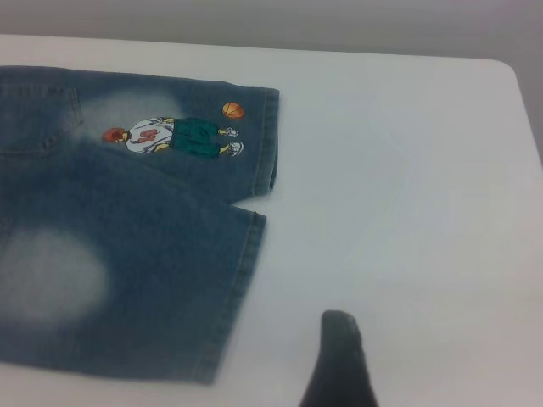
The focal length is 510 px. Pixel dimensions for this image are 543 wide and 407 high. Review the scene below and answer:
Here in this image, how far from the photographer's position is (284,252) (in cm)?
52.0

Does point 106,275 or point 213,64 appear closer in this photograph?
point 106,275

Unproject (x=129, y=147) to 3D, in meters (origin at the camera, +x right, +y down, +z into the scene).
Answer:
(-0.159, -0.070, 0.598)

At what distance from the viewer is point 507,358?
0.454 meters

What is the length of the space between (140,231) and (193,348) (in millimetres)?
136

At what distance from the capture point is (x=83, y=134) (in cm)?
61.0

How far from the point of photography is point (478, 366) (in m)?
0.449

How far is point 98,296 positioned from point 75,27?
528 mm

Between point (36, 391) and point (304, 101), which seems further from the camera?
point (304, 101)

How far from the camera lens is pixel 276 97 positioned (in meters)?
0.666

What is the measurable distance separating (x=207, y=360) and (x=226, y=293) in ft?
0.214

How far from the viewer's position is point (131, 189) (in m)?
0.552

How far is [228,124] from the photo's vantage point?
2.064ft

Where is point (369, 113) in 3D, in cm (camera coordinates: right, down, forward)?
(12.9, -12.0, 65.5)

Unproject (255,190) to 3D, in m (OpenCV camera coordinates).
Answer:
(-0.012, -0.019, 0.566)

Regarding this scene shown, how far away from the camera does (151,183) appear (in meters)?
0.559

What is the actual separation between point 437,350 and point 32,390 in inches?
13.61

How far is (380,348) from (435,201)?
0.190 metres

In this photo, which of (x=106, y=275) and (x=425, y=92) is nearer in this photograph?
(x=106, y=275)

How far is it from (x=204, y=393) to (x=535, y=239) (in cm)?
36.3

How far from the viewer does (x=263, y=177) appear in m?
0.576
